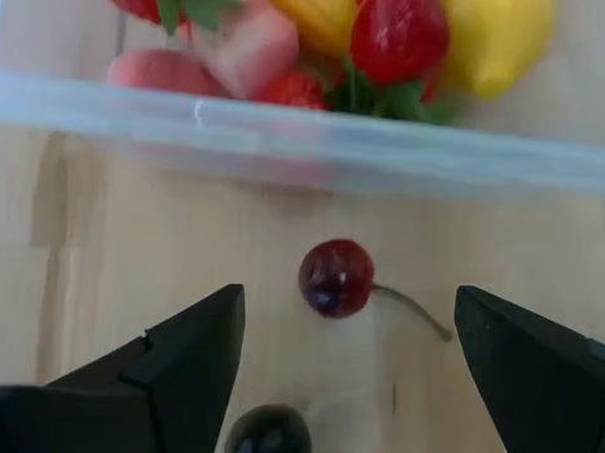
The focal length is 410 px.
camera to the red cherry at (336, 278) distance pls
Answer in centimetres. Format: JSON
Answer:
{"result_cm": 11.7}
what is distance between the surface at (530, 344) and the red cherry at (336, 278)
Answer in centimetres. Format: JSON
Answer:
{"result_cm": 5.4}
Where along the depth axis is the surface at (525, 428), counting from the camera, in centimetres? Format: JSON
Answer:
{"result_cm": 7.6}
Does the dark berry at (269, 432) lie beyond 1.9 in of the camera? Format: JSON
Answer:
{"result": true}
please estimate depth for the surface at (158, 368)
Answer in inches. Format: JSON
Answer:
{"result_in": 2.5}
